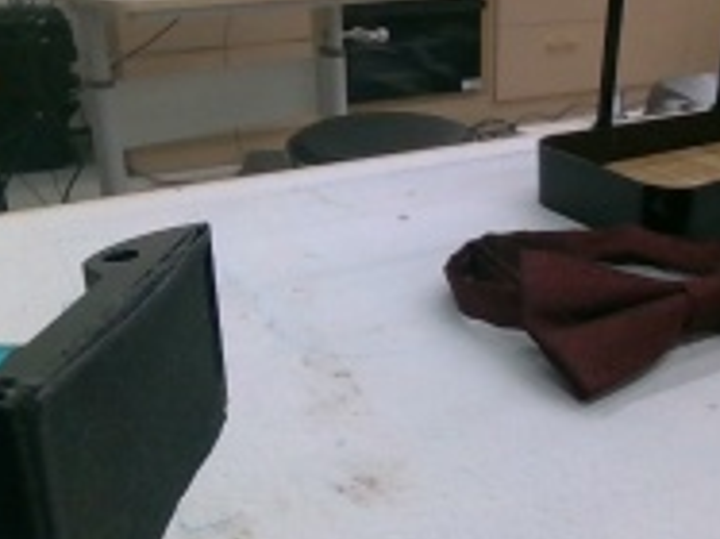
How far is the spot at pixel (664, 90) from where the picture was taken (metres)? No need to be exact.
2.54 metres

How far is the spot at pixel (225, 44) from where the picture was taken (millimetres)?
2464 millimetres

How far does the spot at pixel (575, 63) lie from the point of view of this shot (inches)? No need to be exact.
119 inches

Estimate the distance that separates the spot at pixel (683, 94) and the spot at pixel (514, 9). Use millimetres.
712 millimetres

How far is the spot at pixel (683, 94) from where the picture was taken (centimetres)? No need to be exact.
243 centimetres

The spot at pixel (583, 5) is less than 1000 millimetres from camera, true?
no

